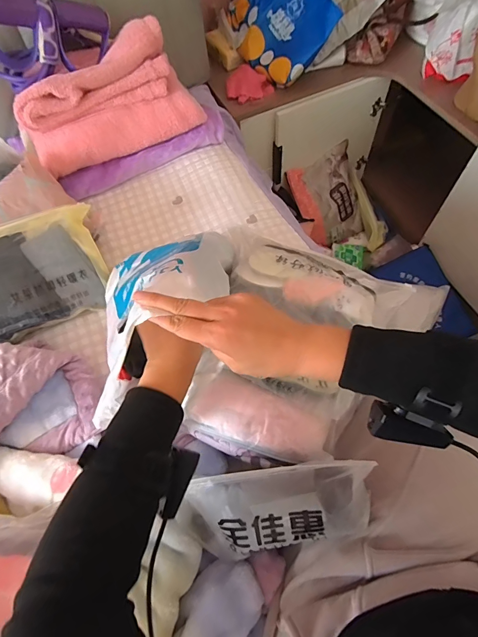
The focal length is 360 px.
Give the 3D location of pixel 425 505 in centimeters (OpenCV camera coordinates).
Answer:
(22.8, 22.9, 43.5)

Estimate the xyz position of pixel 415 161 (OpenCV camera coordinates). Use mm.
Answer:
(649, -580, 1308)

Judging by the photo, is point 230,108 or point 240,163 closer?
point 240,163

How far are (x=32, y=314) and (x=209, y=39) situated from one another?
1032 mm

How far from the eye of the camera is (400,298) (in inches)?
23.01

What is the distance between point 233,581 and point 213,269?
385mm

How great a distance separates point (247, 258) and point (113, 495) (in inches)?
14.90

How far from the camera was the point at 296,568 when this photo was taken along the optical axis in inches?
17.50

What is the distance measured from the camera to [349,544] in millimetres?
416

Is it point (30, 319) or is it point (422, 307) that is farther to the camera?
point (422, 307)

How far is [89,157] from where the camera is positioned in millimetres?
734

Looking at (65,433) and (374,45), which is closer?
(65,433)

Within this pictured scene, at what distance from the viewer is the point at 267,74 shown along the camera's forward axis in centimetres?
103.7

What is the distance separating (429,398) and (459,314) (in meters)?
1.047

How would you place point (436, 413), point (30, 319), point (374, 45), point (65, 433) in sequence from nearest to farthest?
point (436, 413), point (65, 433), point (30, 319), point (374, 45)

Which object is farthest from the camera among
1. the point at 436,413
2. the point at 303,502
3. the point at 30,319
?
the point at 30,319

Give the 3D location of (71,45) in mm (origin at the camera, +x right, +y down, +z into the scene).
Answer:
(-352, -573, 747)

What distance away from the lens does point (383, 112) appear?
4.055ft

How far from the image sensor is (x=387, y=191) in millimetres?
1442

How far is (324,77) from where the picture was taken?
3.676 ft

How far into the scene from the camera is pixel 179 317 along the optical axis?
1.074ft

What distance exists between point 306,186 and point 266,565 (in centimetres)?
111.2

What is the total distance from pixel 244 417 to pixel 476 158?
964 mm
